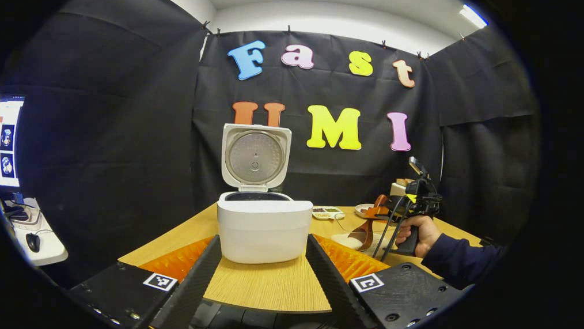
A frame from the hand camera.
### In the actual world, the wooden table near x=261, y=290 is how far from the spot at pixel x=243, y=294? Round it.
That's roughly 4 centimeters.

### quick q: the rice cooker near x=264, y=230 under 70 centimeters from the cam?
yes

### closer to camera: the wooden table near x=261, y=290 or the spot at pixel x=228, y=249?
The wooden table near x=261, y=290 is in front.

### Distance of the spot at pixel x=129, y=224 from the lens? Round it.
The depth is 58 centimeters.

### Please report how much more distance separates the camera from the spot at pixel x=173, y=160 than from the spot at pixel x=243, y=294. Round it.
About 61 centimeters.

